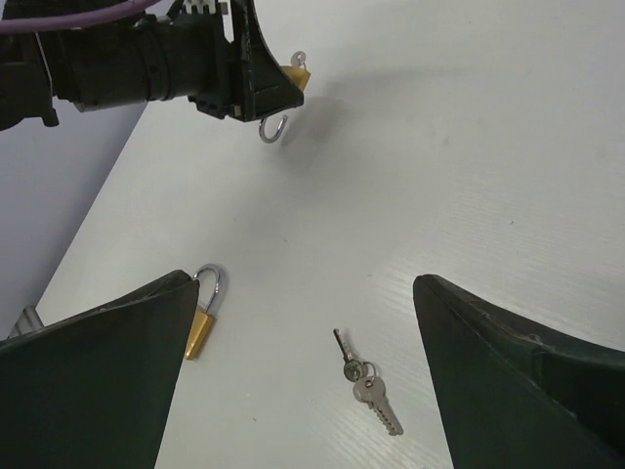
The approach-axis offset between the TCP and the brass padlock at pixel <205, 315> is 11.2 centimetres.
The left/right gap between the gripper fingers and the silver key at pixel <369, 388> measures 4.7 centimetres right.
Relative to the gripper, the brass padlock at pixel <205, 315> is on the left.
